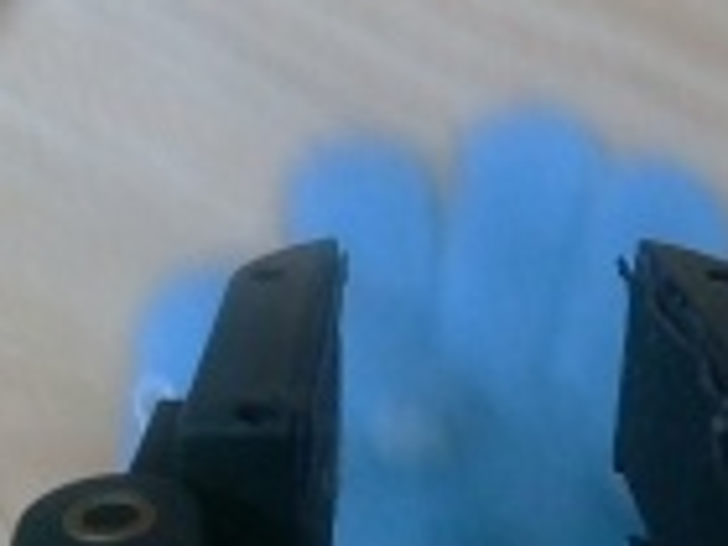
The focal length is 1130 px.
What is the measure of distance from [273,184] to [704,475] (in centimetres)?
8.6

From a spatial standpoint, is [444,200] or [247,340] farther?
[444,200]

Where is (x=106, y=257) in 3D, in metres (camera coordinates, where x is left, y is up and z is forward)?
(0.034, 0.002, 0.152)

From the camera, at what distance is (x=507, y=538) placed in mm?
129

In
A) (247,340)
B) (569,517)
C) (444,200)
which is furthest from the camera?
(444,200)

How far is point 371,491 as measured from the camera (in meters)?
0.131

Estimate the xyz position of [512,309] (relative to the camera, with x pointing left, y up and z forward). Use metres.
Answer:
(-0.018, -0.005, 0.140)

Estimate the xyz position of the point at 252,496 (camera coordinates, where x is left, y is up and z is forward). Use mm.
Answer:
(7, -15, 74)

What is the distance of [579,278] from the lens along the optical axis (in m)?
0.144

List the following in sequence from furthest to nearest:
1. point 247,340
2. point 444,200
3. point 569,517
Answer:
point 444,200
point 569,517
point 247,340

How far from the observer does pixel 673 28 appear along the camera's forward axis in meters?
0.162

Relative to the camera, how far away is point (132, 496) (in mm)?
73

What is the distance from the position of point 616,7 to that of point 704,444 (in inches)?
3.81

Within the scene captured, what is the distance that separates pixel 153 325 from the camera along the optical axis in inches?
5.80

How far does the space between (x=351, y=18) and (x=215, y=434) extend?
0.103 m

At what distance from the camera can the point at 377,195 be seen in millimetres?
152

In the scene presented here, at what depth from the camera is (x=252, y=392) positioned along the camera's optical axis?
7.8cm

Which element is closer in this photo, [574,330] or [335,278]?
[335,278]

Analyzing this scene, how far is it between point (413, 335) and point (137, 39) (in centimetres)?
6.3

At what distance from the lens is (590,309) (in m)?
0.140

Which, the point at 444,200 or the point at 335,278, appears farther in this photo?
the point at 444,200

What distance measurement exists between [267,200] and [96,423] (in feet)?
0.122

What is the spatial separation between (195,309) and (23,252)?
0.025 m
